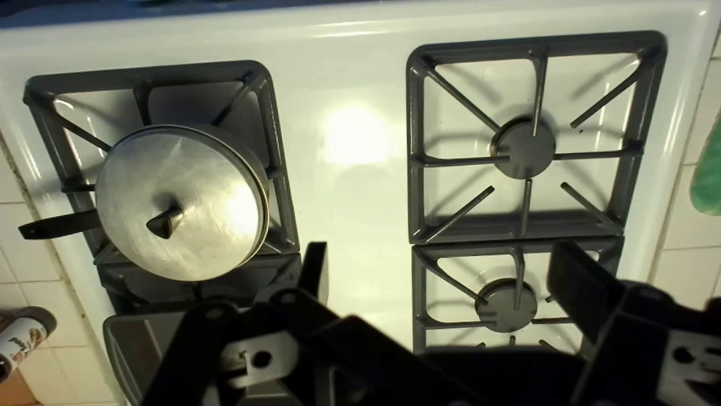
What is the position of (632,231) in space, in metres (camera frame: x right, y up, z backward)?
(0.327, -0.031, -0.503)

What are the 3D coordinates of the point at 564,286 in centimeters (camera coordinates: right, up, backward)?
(7.2, -2.9, -14.8)

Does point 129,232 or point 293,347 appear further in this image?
point 129,232

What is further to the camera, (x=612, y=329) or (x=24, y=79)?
(x=24, y=79)

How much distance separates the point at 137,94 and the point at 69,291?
0.306 m

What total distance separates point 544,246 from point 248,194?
0.357 meters

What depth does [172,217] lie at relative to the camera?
371 mm

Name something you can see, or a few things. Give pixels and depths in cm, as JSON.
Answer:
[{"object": "lid", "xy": [197, 231], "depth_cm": 39.7}, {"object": "bottle", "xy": [25, 338], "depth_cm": 51.9}]

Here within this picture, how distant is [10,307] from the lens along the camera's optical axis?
21.93 inches

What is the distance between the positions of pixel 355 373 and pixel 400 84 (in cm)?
39.3

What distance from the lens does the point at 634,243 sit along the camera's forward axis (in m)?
0.510

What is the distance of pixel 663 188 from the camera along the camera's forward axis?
478 mm

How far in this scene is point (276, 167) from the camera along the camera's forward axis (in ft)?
1.551

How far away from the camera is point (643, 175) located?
0.474 metres

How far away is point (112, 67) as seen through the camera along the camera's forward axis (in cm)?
43.1

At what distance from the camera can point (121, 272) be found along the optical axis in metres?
0.533

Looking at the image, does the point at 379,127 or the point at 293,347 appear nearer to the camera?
the point at 293,347

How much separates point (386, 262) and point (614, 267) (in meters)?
0.287
